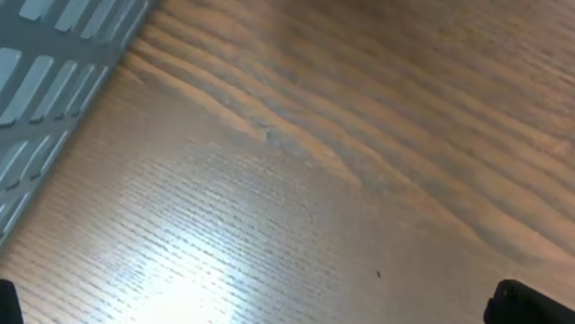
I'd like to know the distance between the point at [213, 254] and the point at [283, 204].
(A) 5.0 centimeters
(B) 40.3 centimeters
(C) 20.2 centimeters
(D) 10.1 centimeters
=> A
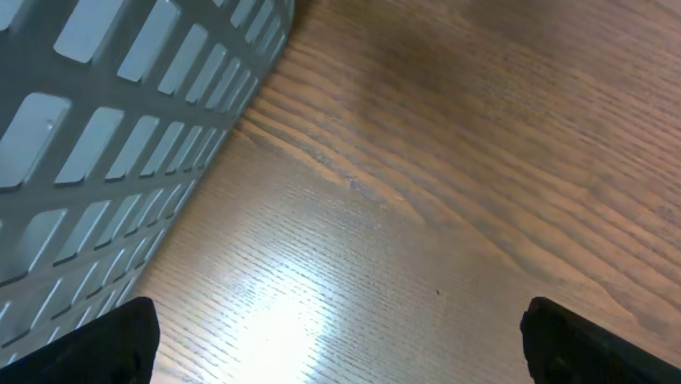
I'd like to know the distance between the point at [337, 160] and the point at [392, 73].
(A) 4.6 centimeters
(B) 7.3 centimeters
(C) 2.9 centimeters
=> B
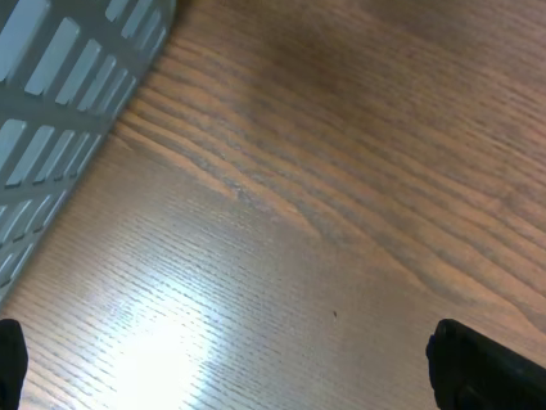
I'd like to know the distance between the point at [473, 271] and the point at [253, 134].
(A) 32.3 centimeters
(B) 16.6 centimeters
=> B
